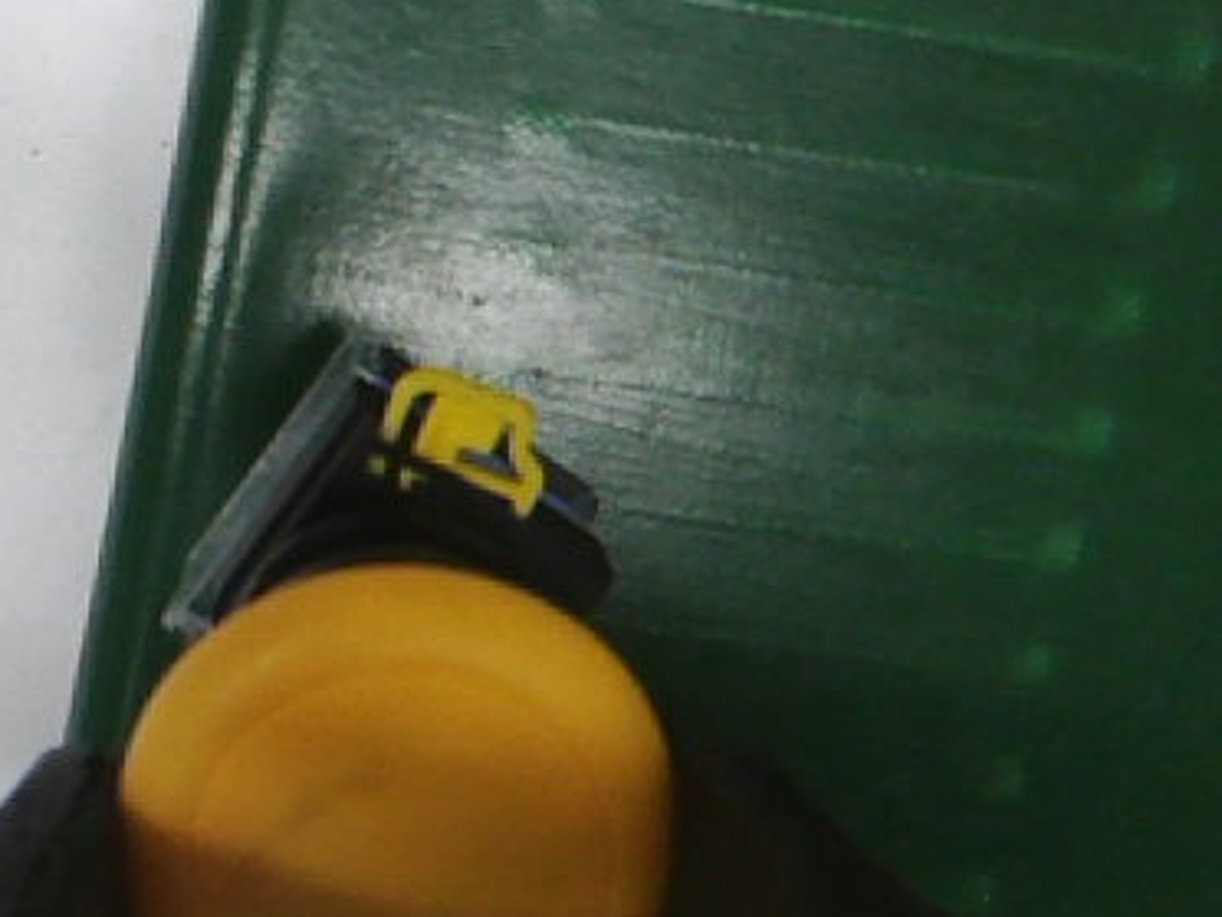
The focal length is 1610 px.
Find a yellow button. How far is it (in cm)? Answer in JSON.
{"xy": [395, 787], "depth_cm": 11.2}
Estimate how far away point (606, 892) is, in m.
0.114
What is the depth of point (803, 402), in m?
0.193
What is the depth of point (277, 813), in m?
0.112
